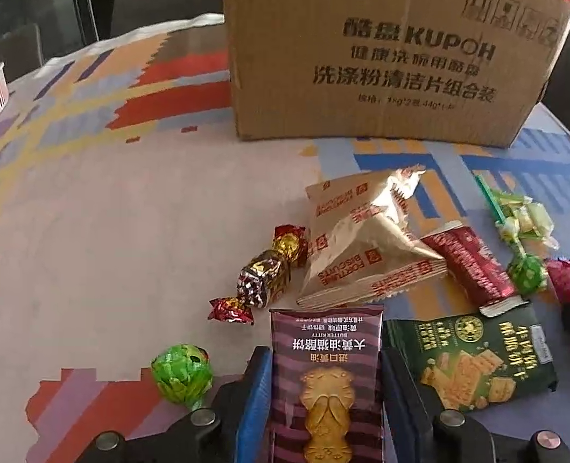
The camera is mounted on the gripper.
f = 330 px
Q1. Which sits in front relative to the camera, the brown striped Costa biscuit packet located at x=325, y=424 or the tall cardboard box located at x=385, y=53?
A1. the brown striped Costa biscuit packet

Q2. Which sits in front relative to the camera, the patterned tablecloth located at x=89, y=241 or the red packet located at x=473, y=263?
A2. the red packet

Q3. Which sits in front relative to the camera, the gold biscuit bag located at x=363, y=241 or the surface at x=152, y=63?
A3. the gold biscuit bag located at x=363, y=241

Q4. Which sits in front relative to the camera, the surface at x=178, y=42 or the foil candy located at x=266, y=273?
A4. the foil candy located at x=266, y=273

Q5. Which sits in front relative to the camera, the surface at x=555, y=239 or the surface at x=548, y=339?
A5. the surface at x=548, y=339

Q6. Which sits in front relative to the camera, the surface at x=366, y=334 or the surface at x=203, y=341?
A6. the surface at x=366, y=334

